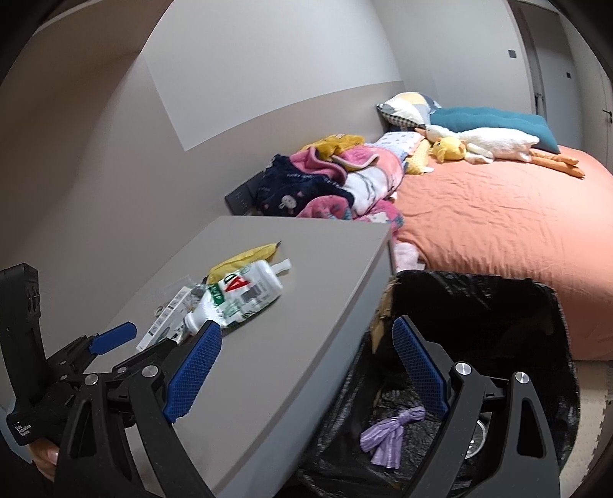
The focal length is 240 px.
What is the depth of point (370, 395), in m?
0.349
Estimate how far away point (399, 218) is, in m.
0.715
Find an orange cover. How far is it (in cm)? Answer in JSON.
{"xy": [498, 222], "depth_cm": 63.4}
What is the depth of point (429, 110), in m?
1.395
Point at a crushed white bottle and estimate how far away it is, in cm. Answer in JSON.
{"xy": [238, 295], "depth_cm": 29.1}
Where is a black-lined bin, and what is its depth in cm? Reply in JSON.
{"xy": [498, 303], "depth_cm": 29.5}
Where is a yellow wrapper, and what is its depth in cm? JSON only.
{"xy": [245, 257], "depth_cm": 38.8}
